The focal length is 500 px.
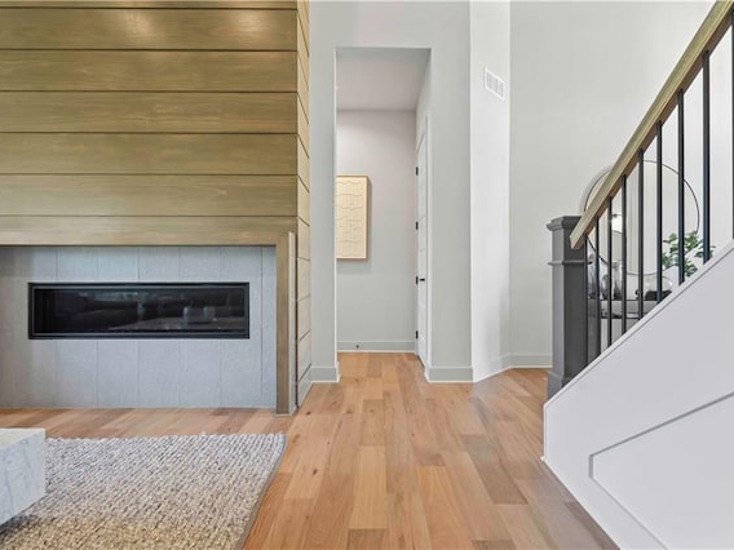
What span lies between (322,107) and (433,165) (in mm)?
982

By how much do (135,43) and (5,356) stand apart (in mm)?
2174

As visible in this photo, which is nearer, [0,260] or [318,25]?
[0,260]

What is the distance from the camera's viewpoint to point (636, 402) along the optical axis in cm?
149

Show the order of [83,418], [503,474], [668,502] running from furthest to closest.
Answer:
[83,418], [503,474], [668,502]

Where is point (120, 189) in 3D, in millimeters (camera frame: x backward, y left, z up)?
(-3262, 1564, 547)

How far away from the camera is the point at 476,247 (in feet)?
13.3

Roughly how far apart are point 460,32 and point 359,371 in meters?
2.90

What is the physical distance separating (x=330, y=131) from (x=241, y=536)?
3036 mm

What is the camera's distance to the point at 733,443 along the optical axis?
3.57 feet

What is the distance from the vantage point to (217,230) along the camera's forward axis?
326cm

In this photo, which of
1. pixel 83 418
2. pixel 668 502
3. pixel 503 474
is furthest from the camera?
pixel 83 418

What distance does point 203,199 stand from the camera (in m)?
3.27

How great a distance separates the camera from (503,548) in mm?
1556

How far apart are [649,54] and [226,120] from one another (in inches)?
152

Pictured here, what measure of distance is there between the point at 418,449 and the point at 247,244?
1.59m

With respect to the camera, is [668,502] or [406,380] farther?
[406,380]

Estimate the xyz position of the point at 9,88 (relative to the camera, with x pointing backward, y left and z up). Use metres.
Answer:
(-3.25, 2.25, 1.18)

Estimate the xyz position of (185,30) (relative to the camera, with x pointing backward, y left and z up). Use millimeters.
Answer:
(-3250, 1154, 1559)

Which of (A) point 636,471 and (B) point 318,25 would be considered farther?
(B) point 318,25

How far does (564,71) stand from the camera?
15.0 ft

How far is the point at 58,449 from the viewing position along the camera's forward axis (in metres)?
2.49

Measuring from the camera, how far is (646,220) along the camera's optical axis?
454 cm
